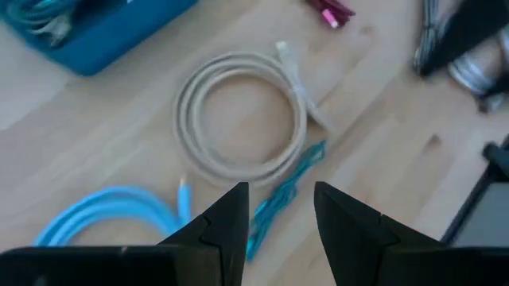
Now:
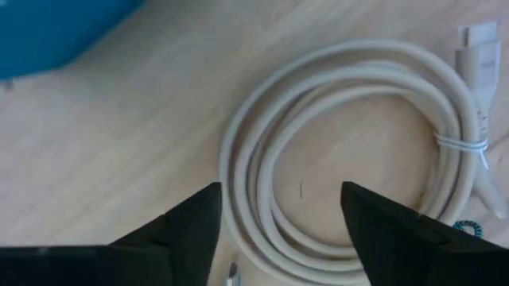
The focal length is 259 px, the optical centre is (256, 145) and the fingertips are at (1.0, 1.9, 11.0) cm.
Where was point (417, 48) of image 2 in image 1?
[257, 53]
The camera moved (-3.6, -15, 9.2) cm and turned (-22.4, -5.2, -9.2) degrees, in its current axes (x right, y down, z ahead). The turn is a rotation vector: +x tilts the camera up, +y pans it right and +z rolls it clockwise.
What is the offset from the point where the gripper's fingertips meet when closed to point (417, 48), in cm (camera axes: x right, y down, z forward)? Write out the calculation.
In image 1: (257, 53)
Lens distortion: small
Corrected for the turn = (257, 53) rotated by (22.4, 5.2, 9.2) degrees = (313, -85)
Disparity in y = -85 - 48 = -133 px
Pixels from centre = -85 - 145 = -230 px
Depth = (focal length * move down - pixels from centre * move ahead) / disparity = (259 * (-15) - (-230) * 9.2) / (-133) = (-3885 - (-2116)) / (-133) = -1769 / (-133) = 13.3 cm
Right of the camera = (x - centre x) * depth / focal length = (417 - 256) * 13.3 / 259 = 8.3 cm
Down from the camera = (y - centre y) * depth / focal length = (48 - 145) * 13.3 / 259 = -5.0 cm
Offset = (right, down, depth) - fingertips = (8.3, -5.0, 13.3) - (1.0, 1.9, 11.0) = (7.3, -6.9, 2.3) cm
Between the fingers? no
